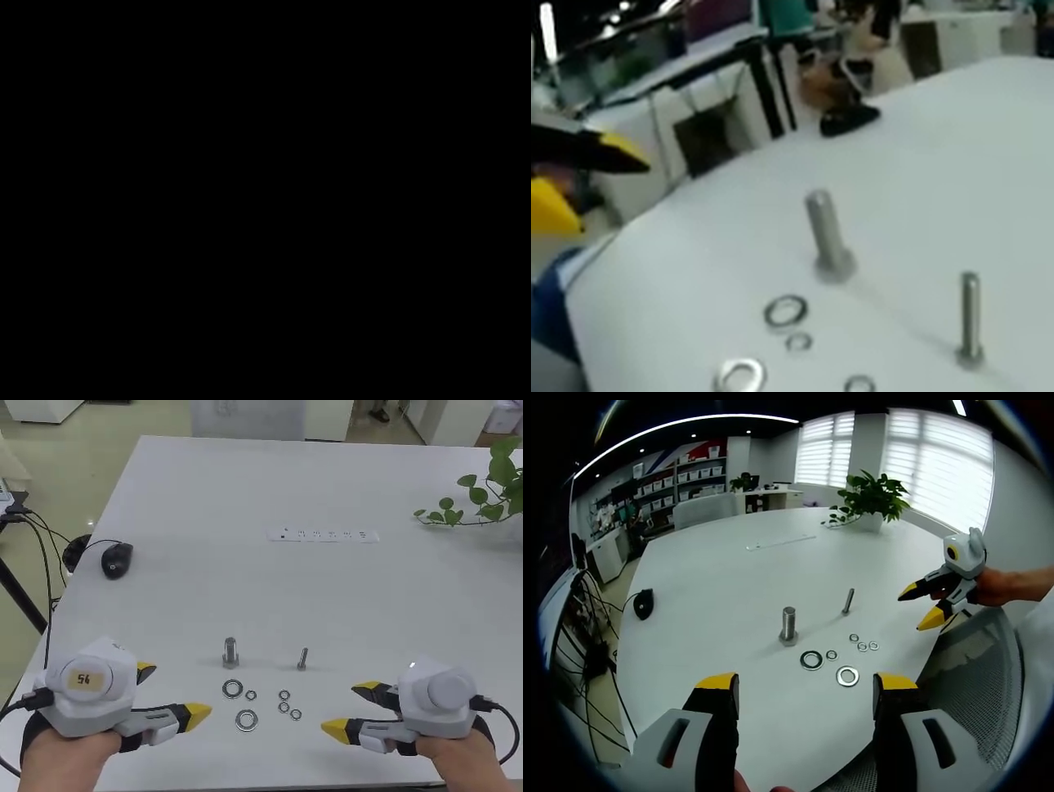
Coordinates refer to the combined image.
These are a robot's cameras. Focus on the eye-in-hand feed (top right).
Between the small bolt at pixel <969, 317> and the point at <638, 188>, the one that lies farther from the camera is the point at <638, 188>.
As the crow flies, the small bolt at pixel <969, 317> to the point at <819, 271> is 151 mm.
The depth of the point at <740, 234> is 414 mm.
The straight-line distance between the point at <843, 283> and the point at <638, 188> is 2218 mm.
